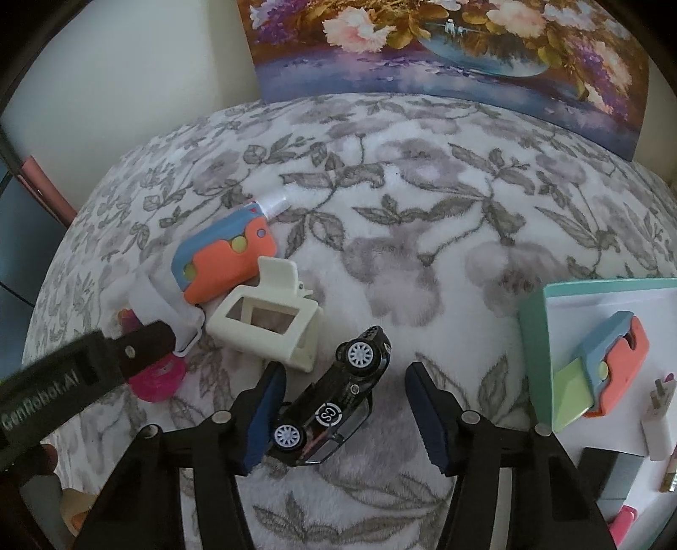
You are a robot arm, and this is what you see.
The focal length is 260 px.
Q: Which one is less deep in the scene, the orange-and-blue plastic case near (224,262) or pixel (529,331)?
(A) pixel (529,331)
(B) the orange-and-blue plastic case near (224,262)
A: (A)
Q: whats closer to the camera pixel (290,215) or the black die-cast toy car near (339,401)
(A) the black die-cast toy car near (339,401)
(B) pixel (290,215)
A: (A)
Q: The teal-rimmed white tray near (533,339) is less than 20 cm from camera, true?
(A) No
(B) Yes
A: (B)
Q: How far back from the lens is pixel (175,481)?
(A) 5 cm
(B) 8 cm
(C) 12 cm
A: (A)
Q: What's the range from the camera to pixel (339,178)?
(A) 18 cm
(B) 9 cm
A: (A)
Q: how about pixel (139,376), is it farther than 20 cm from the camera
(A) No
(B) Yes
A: (A)
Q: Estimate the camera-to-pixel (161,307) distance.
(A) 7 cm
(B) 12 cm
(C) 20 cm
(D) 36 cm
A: (B)
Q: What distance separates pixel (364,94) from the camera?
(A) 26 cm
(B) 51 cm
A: (A)
